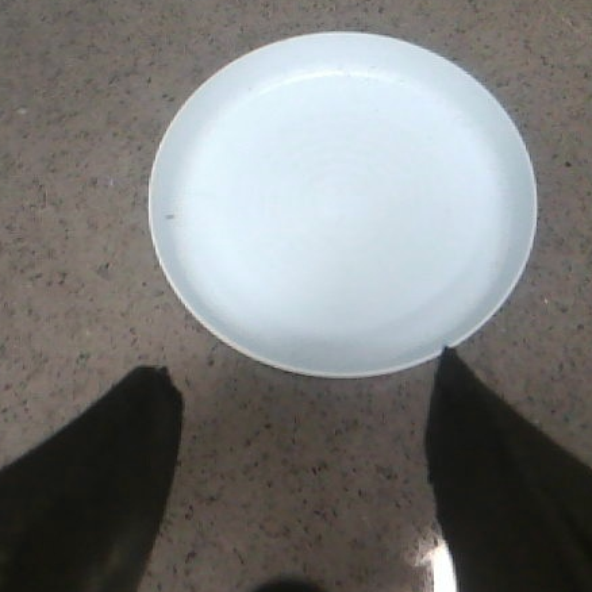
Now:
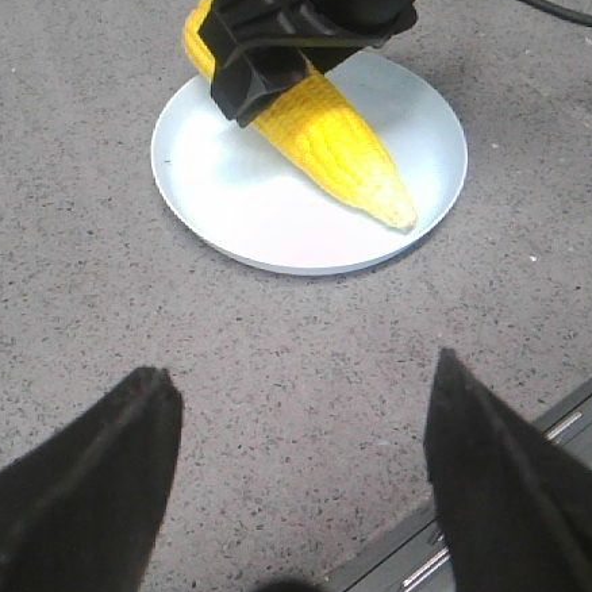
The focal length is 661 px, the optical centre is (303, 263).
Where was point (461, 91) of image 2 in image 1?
[526, 79]
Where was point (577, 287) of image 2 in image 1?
out of view
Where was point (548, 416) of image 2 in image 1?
out of view
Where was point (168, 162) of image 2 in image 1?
[170, 218]
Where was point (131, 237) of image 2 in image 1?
[137, 319]
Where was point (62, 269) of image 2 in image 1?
[63, 369]
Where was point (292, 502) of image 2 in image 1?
out of view
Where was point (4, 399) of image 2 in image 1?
hidden
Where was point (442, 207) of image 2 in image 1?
[504, 274]
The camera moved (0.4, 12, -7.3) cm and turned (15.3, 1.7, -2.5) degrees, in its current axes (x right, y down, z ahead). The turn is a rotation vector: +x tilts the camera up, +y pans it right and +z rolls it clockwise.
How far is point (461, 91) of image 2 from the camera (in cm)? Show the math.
In image 1: (526, 79)
Lens distortion: small
Without the rotation = (526, 79) rotated by (-15.3, -1.7, 2.5) degrees = (501, 270)
Shift in y = 270 − 91 = 179 px
Pixels from centre = 270 − 263 = 7 px
Depth = (focal length × move down − pixels from centre × move ahead) / shift = (661 × 12 − 7 × (-7.3)) / 179 = (7932 − (-51.1)) / 179 = 7983.1 / 179 = 44.6 cm
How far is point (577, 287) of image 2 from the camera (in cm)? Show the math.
In image 1: out of view, so can't triangulate
Estimated depth ≈ 35.4 cm
